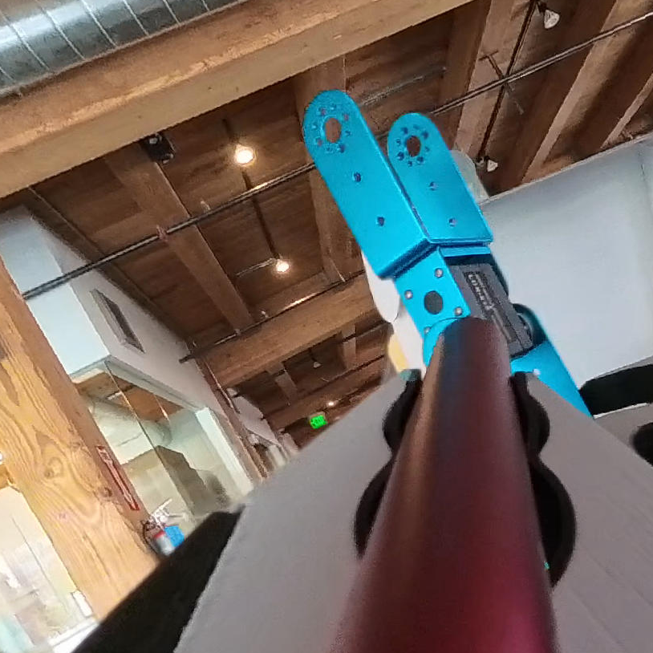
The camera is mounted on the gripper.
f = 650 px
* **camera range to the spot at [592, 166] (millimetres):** 626
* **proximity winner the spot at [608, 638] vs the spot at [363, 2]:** spot at [608, 638]
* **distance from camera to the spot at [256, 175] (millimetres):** 5529
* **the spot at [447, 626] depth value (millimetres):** 56
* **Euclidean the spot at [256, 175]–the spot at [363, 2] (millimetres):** 2472
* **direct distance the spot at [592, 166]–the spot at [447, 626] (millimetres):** 651
